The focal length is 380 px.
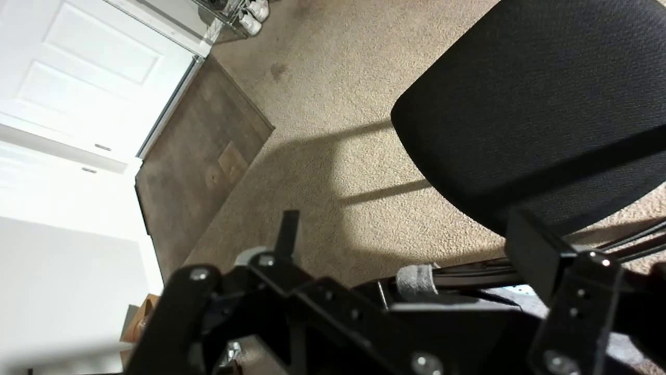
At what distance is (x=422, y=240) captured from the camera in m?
1.17

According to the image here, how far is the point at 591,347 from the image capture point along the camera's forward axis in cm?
7.3

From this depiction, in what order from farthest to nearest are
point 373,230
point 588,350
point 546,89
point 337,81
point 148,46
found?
point 148,46
point 337,81
point 373,230
point 546,89
point 588,350

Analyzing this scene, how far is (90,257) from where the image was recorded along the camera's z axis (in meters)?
2.11

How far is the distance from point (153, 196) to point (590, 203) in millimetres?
2674

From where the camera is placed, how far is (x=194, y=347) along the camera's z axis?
8.2cm

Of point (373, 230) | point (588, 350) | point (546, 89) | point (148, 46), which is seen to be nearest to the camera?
point (588, 350)

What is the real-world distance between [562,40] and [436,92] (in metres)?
0.22

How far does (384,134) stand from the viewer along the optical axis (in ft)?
4.64

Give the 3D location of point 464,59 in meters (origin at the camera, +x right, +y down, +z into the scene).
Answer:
(0.247, -0.245, 0.728)

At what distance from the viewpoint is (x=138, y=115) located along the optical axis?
272.5 centimetres

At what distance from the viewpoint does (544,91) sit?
61.3 cm

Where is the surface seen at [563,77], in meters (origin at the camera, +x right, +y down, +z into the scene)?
(0.357, -0.174, 0.599)

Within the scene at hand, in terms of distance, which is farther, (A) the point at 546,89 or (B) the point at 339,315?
(A) the point at 546,89

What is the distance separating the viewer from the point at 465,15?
133.4 cm

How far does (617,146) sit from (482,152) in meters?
0.19

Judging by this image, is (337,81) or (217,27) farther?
(217,27)

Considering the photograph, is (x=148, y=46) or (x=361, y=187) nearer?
(x=361, y=187)

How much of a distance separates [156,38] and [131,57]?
205mm

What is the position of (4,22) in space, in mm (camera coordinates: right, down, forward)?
(-1761, -883, 2034)

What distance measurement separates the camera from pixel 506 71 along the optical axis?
663 millimetres

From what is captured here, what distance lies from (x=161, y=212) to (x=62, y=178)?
2.201 feet

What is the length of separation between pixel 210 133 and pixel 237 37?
0.69m
